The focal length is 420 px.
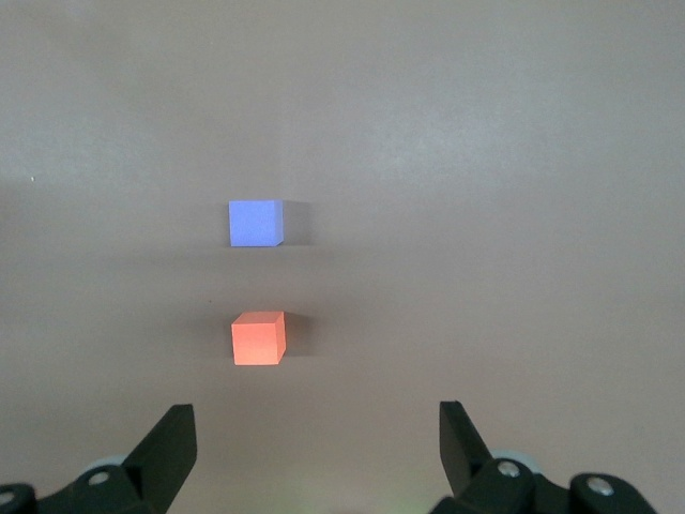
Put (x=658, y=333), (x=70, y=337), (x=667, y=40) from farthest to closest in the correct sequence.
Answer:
1. (x=70, y=337)
2. (x=658, y=333)
3. (x=667, y=40)

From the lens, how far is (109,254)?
0.62 m

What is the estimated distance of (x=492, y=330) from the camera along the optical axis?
0.62 meters

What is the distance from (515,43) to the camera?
550 mm

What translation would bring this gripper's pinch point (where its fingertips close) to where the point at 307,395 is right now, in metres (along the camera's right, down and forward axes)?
(-0.048, 0.155, 0.484)

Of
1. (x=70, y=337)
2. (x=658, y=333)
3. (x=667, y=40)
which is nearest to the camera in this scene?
(x=667, y=40)

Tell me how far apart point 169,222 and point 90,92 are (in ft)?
0.70

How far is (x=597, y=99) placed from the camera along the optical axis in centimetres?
55.6

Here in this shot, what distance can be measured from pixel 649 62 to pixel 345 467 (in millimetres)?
731

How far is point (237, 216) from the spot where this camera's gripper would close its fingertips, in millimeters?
417

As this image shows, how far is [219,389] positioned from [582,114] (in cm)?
66.7

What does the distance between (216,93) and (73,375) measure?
49.9 cm

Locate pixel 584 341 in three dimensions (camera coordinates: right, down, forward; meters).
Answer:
(0.357, 0.123, 0.612)

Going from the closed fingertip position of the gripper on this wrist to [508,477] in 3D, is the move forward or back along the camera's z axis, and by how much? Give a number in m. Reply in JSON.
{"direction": "back", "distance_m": 0.063}

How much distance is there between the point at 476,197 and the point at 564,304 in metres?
0.21

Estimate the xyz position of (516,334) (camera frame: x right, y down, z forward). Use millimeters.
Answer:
(255, 113, 616)

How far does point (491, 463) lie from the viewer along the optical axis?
0.11 m

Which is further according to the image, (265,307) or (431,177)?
(265,307)

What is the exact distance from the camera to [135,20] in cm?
56.9

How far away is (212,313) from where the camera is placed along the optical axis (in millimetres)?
633

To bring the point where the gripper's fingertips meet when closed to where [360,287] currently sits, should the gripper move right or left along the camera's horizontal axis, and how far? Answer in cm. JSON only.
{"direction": "right", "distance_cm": 3.3}

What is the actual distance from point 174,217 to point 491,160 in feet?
1.52

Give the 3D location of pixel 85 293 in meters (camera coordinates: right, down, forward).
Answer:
(-0.403, 0.055, 0.637)

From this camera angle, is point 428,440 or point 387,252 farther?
point 428,440

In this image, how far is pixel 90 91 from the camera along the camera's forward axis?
587mm

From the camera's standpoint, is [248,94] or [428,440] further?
[428,440]

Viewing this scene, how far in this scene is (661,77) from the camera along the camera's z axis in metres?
0.55
